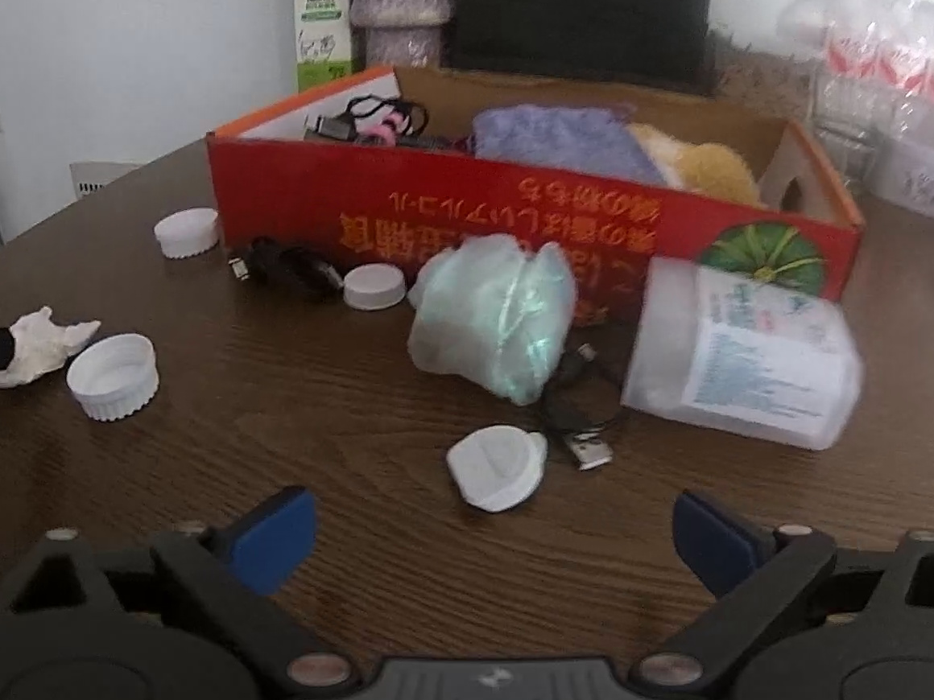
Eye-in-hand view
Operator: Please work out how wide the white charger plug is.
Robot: 3.2 cm.
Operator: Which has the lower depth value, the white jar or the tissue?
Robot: The white jar.
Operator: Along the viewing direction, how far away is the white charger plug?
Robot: 18.5 cm.
